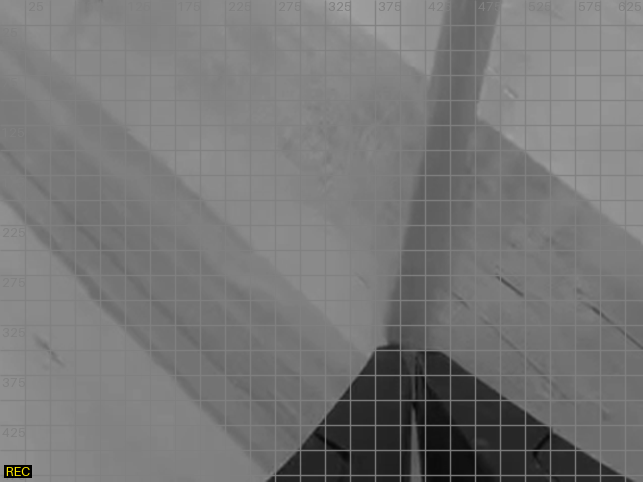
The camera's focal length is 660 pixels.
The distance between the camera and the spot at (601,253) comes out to 9.9 cm.
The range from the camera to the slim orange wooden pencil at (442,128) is 10.7 cm.
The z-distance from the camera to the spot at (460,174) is 10.7 cm.
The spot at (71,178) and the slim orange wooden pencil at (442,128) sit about 8.5 cm from each other.
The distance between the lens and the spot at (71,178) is 14.8 cm.
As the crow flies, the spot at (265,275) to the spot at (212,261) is 1.2 cm.
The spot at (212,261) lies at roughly 13.1 cm from the camera.
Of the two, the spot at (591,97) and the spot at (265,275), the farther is the spot at (265,275).
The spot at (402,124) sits 11.3 cm from the camera.
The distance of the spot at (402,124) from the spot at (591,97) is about 3.1 cm.
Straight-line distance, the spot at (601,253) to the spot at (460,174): 2.5 cm.
